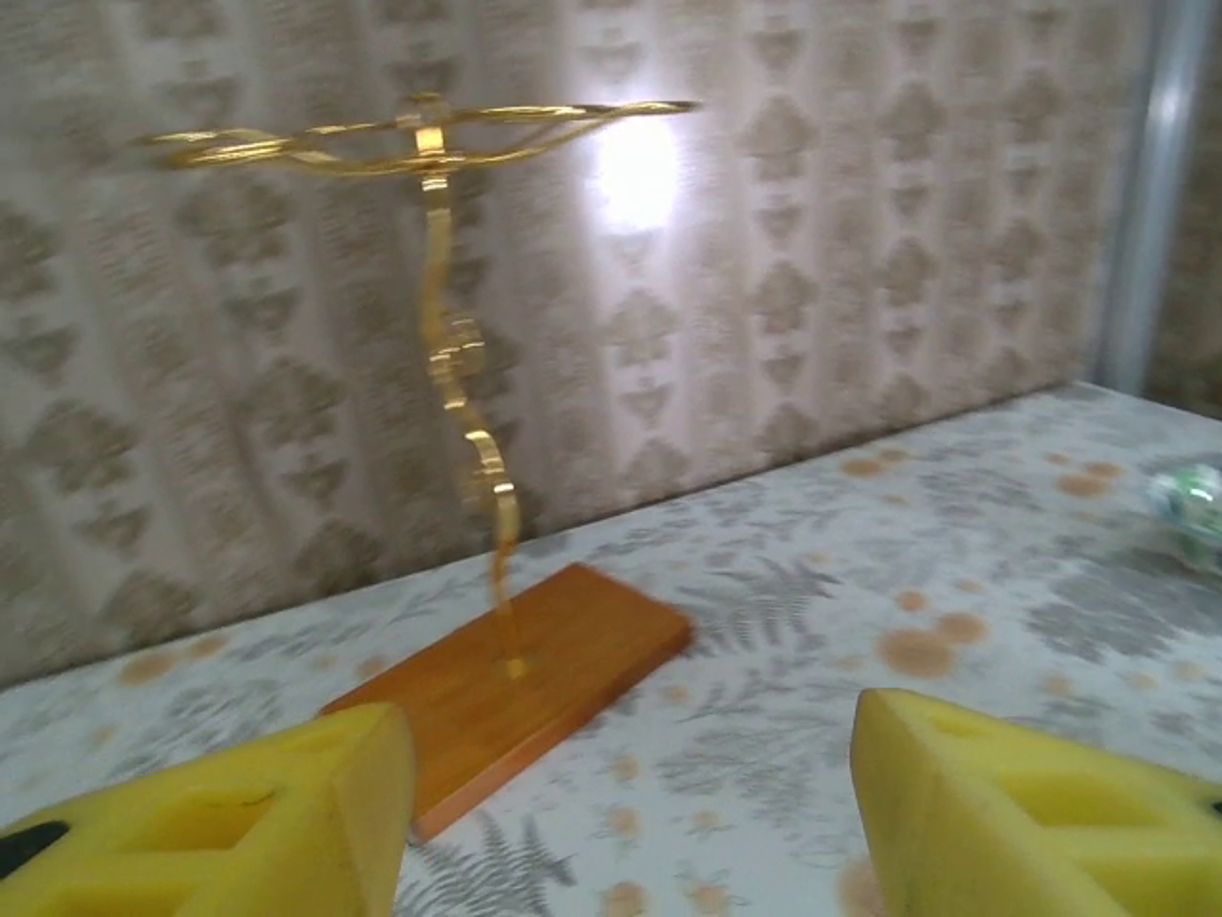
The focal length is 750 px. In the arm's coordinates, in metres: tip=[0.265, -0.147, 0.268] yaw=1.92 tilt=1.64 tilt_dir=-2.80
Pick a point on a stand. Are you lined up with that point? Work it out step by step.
Stand: pixel (449, 363)
Where the gripper would land if lowered straight down: below the picture
Error right in the picture ≈ -0.096 m
Error up in the picture ≈ 0.314 m
Picture right, in the arm's axes = (cos(yaw), sin(yaw)) = (cos(1.92), sin(1.92)) = (-0.342, 0.940)
Picture up, in the arm's axes = (-sin(yaw), cos(yaw)) = (-0.940, -0.342)
Move = error right · picture right + error up · picture up = -0.096 · (-0.342, 0.940) + 0.314 · (-0.940, -0.342) = (-0.262, -0.198) m
Target = tip + move = (0.265, -0.147) + (-0.262, -0.198) = (0.003, -0.345) m
Distance to move = √((-0.262)² + (-0.198)²) = 0.328 m
Lined up (within 0.02 m)? 0.328 ≥ 0.02, so no
